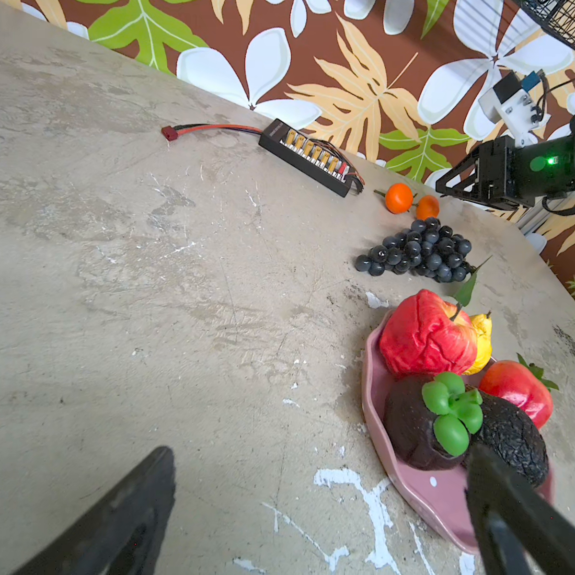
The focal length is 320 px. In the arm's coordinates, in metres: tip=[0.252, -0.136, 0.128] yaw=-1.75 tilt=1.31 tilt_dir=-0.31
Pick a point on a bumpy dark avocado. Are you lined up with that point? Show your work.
Bumpy dark avocado: at (507, 434)
Going straight down, the gripper lands at: (217, 544)
Gap right in the image ≈ 0.177 m
Gap up in the image ≈ 0.065 m
Image right, in the arm's axes = (cos(yaw), sin(yaw)) = (cos(-1.75), sin(-1.75)) = (-0.178, -0.984)
Image up, in the arm's axes = (-sin(yaw), cos(yaw)) = (0.984, -0.178)
Move = gap right * image right + gap up * image up = 0.177 * (-0.178, -0.984) + 0.065 * (0.984, -0.178) = (0.032, -0.186) m
Target = tip + move = (0.252, -0.136) + (0.032, -0.186) = (0.284, -0.322) m
Distance to move = sqrt(0.032^2 + (-0.186)^2) = 0.189 m
Lined up (within 0.02 m)? 0.189 >= 0.02, so no
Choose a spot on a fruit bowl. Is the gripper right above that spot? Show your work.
Fruit bowl: at (427, 496)
Going straight down, the gripper lands at: (217, 544)
Gap right in the image ≈ 0.139 m
Gap up in the image ≈ 0.035 m
Image right, in the arm's axes = (cos(yaw), sin(yaw)) = (cos(-1.75), sin(-1.75)) = (-0.178, -0.984)
Image up, in the arm's axes = (-sin(yaw), cos(yaw)) = (0.984, -0.178)
Move = gap right * image right + gap up * image up = 0.139 * (-0.178, -0.984) + 0.035 * (0.984, -0.178) = (0.010, -0.143) m
Target = tip + move = (0.252, -0.136) + (0.010, -0.143) = (0.262, -0.279) m
Distance to move = sqrt(0.010^2 + (-0.143)^2) = 0.143 m
Lined up (within 0.02 m)? 0.143 >= 0.02, so no
